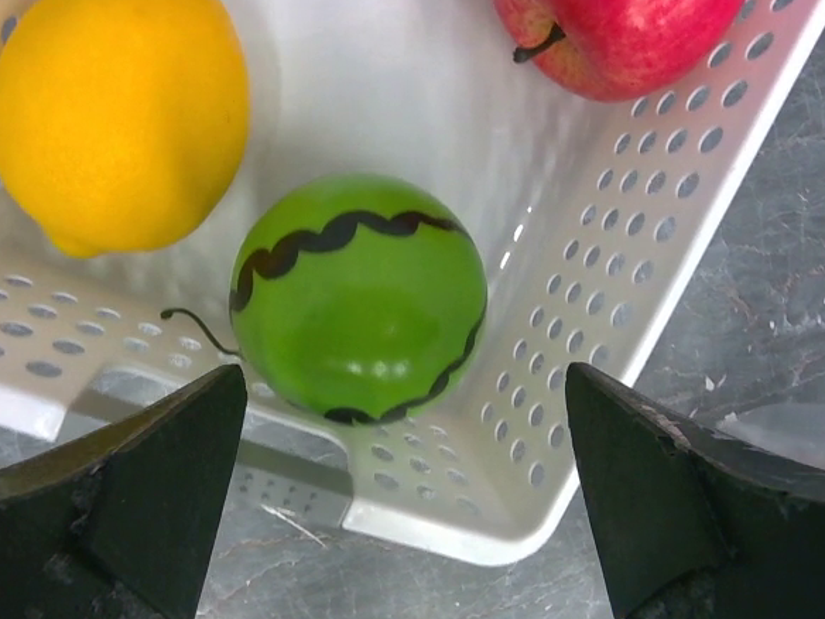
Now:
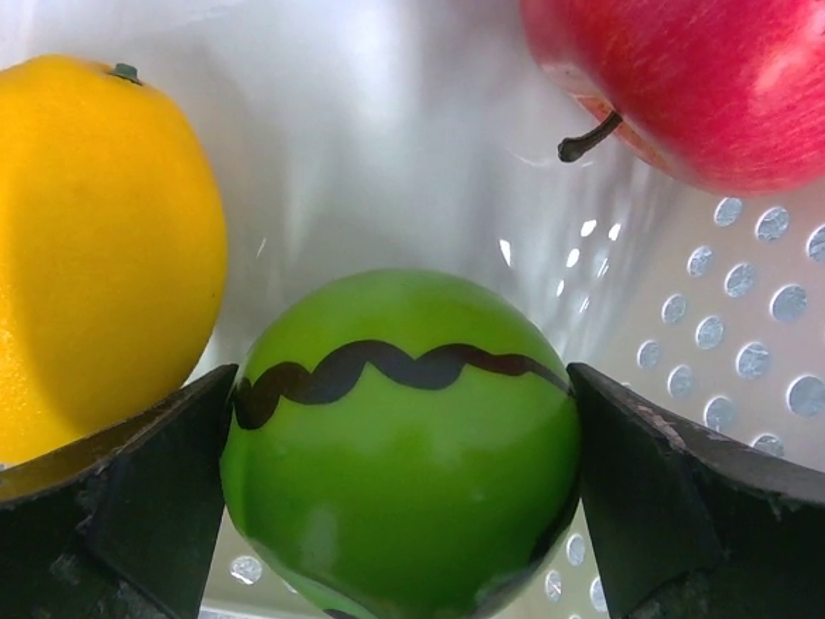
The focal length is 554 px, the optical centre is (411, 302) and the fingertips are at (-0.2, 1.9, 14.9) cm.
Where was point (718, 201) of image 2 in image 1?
[617, 138]
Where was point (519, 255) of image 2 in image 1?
[474, 182]
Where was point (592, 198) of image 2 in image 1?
[529, 142]
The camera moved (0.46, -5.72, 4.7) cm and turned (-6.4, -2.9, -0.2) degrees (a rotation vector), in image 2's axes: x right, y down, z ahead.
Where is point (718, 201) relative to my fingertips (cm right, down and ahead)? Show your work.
Same point in image 1: (617, 138)
Lens distortion: small
With the camera's turn undone = (617, 138) rotated by (6.4, 2.9, 0.2) degrees = (660, 65)
Disparity in y = 65 - 201 = -136 px
Pixels from centre = 65 - 302 = -237 px
Depth = (focal length * move down - pixels from centre * move ahead) / disparity = (554 * (-5.72) - (-237) * 4.7) / (-136) = (-3168.88 - (-1113.9)) / (-136) = -2054.98 / (-136) = 15.1 cm
Right of the camera = (x - centre x) * depth / focal length = (718 - 411) * 15.1 / 554 = 8.4 cm
Down from the camera = (y - centre y) * depth / focal length = (201 - 302) * 15.1 / 554 = -2.8 cm
From the fingertips = (right, down, depth) - fingertips = (8.4, -2.8, 15.1) - (-0.2, 1.9, 14.9) = (8.6, -4.7, 0.2) cm
If I closed now, would that point be between the fingertips? no
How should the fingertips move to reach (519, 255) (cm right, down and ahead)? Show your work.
Same point in image 1: (474, 182)
Lens distortion: small
With the camera's turn undone = (474, 182) rotated by (6.4, 2.9, 0.2) degrees = (506, 114)
Disparity in y = 114 - 255 = -141 px
Pixels from centre = 114 - 302 = -188 px
Depth = (focal length * move down - pixels from centre * move ahead) / disparity = (554 * (-5.72) - (-188) * 4.7) / (-141) = (-3168.88 - (-883.6)) / (-141) = -2285.28 / (-141) = 16.2 cm
Right of the camera = (x - centre x) * depth / focal length = (519 - 411) * 16.2 / 554 = 3.2 cm
Down from the camera = (y - centre y) * depth / focal length = (255 - 302) * 16.2 / 554 = -1.4 cm
From the fingertips = (right, down, depth) - fingertips = (3.2, -1.4, 16.2) - (-0.2, 1.9, 14.9) = (3.4, -3.3, 1.3) cm
If I closed now, would that point be between the fingertips? no
